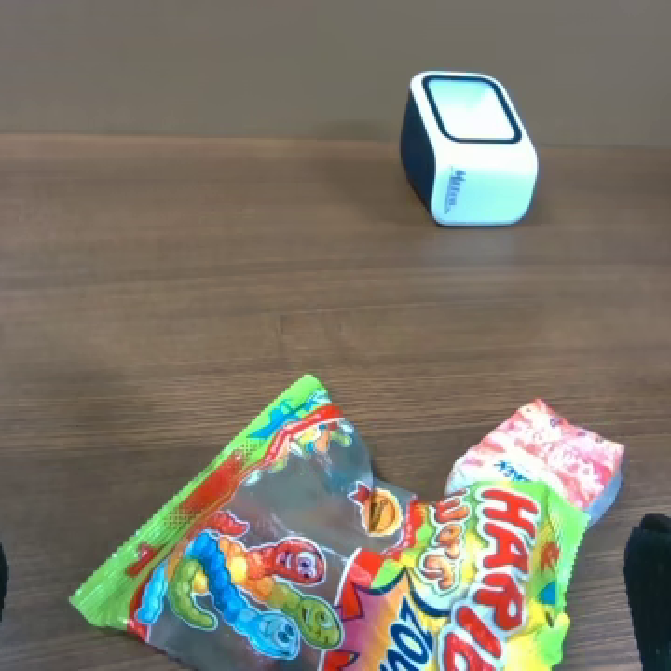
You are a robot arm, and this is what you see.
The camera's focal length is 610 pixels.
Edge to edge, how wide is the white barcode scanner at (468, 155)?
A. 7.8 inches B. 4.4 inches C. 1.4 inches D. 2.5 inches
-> B. 4.4 inches
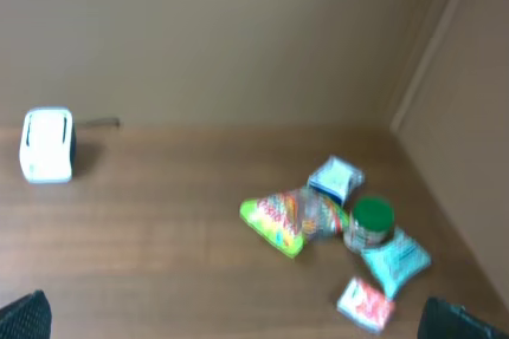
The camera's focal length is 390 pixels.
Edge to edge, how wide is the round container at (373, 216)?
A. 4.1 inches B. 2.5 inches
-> B. 2.5 inches
